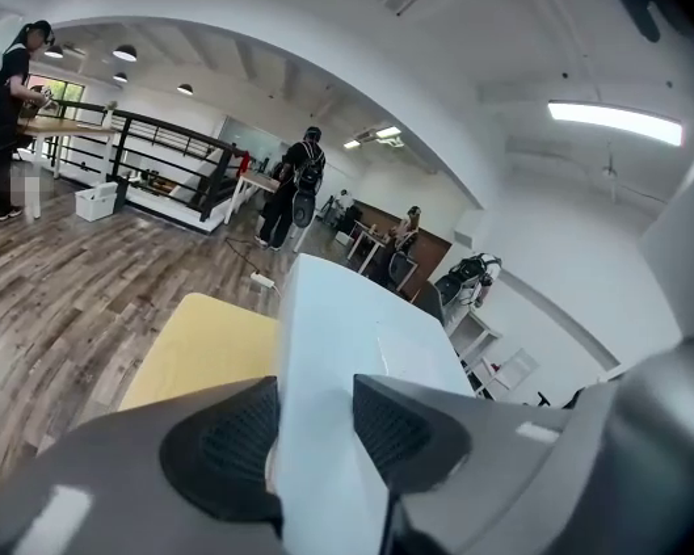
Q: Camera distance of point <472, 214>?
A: 10.4 feet.
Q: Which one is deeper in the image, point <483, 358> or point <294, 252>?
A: Point <294, 252>.
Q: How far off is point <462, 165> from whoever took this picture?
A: 8.2 feet.
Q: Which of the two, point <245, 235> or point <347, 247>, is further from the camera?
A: Point <347, 247>.
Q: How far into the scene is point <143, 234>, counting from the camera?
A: 4.0 feet.
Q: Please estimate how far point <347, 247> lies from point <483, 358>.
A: 14.7 feet.
